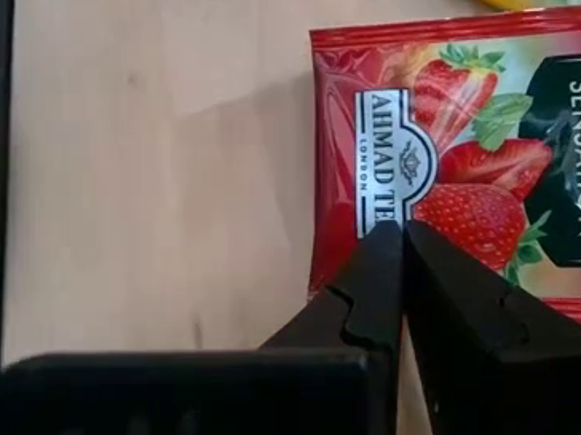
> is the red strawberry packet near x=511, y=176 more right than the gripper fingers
yes
